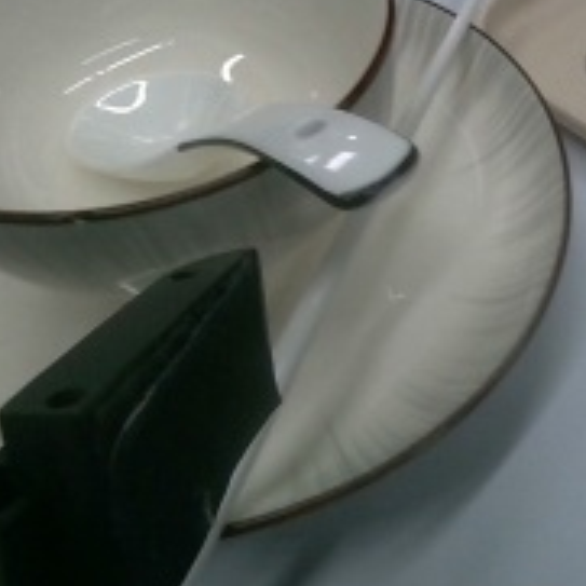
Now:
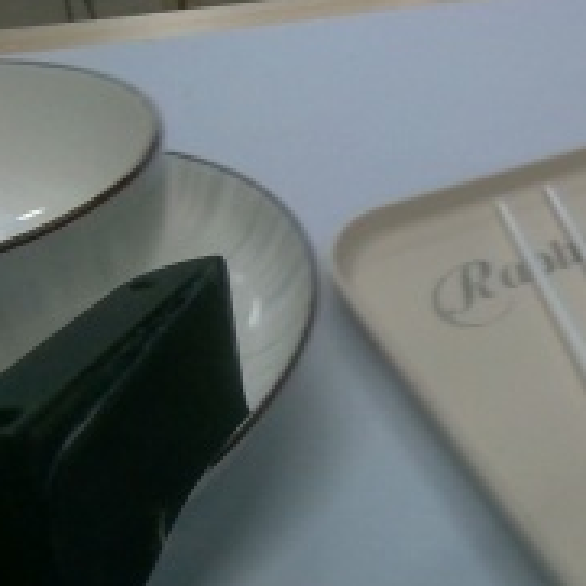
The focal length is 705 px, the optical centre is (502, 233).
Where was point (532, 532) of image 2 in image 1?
out of view
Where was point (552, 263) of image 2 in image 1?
out of view
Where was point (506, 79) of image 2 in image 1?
out of view
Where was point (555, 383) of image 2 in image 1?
out of view
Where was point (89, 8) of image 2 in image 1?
out of view
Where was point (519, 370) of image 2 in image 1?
out of view
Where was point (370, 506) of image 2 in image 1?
out of view
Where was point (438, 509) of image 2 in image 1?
out of view
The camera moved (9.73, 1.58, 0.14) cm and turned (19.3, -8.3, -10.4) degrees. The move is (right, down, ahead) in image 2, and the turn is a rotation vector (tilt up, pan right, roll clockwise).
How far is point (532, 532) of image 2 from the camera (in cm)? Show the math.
Match in image 1: out of view, so can't triangulate
Depth ≈ 17.7 cm
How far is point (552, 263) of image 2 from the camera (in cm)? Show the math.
Match in image 1: out of view, so can't triangulate
Depth ≈ 27.6 cm
